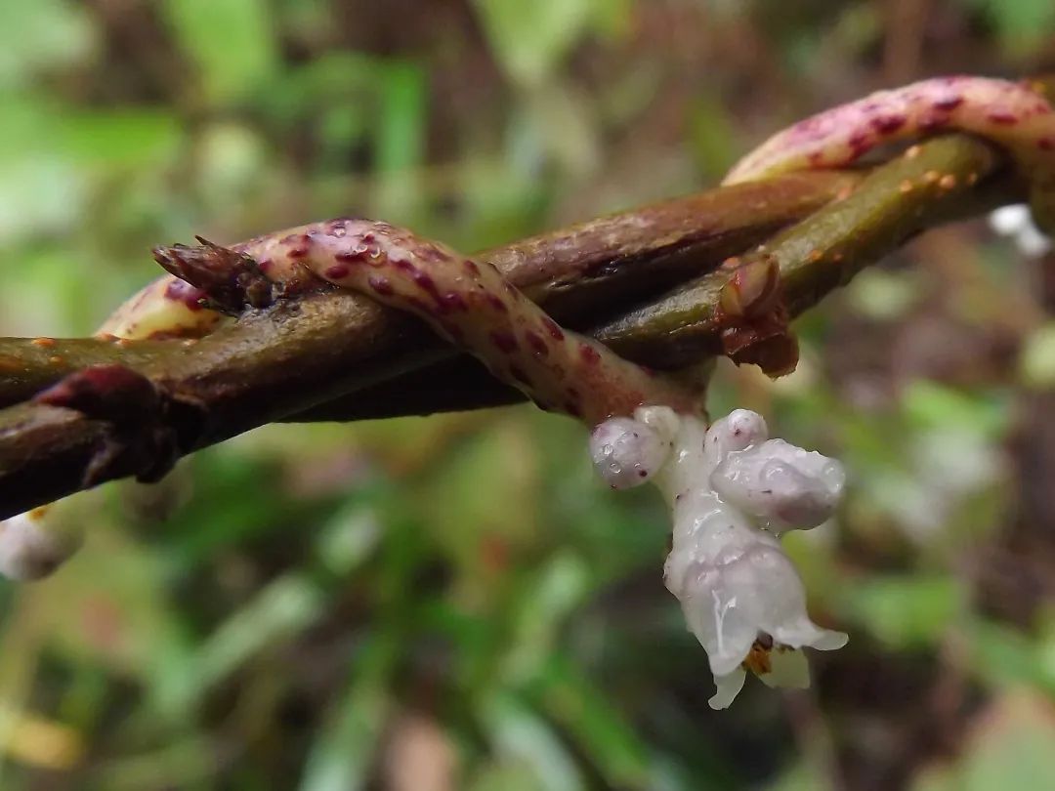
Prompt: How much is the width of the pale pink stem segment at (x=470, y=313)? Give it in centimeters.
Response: 0.2 cm

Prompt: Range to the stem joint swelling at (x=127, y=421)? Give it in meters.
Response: 0.028 m

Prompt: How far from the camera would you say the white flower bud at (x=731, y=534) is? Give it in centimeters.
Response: 3.1 cm

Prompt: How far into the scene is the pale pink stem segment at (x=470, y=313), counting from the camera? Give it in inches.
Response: 1.2 in

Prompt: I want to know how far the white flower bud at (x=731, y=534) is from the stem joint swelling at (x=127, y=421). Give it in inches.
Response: 0.5 in

